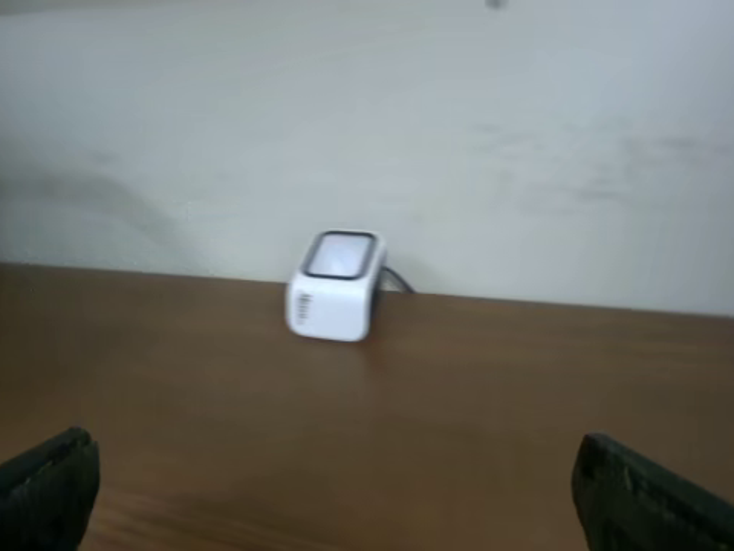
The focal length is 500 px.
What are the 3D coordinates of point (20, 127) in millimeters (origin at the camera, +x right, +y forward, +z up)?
(-523, 708, 223)

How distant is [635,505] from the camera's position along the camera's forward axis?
0.079 m

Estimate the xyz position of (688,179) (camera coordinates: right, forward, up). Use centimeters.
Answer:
(34.0, 54.5, 10.1)

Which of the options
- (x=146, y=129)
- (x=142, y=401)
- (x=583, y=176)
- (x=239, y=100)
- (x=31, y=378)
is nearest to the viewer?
(x=142, y=401)

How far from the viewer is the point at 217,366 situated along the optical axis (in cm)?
49.6

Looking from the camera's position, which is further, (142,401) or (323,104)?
(323,104)

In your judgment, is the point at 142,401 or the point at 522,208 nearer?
the point at 142,401

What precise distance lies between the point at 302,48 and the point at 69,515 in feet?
1.927

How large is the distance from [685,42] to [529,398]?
38.0 centimetres

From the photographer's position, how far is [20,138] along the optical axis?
28.20 inches

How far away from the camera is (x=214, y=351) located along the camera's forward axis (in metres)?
0.525

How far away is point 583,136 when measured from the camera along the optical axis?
0.552 metres

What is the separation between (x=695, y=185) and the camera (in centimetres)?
54.6

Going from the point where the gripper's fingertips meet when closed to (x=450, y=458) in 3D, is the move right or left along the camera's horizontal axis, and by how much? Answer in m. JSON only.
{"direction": "right", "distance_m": 0.068}

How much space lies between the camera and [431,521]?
325mm

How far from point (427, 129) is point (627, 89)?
20.8 centimetres

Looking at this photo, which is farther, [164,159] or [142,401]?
[164,159]

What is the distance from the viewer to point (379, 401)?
0.444 m

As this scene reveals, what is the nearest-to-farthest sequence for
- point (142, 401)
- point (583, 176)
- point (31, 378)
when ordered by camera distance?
point (142, 401)
point (31, 378)
point (583, 176)

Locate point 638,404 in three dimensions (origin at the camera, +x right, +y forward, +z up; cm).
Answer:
(23.0, 43.6, -11.0)

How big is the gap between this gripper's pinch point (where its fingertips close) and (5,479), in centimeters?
5.3

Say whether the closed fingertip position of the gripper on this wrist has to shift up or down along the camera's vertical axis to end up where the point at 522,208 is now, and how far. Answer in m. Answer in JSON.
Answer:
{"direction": "up", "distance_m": 0.113}

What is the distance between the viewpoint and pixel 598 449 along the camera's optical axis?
0.090 meters

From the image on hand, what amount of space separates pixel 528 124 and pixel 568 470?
0.363 m

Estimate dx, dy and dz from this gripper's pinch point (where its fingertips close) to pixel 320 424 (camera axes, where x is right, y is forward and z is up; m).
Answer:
(-0.033, 0.320, -0.090)

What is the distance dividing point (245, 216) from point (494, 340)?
36.7 centimetres

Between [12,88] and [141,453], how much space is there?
0.620 m
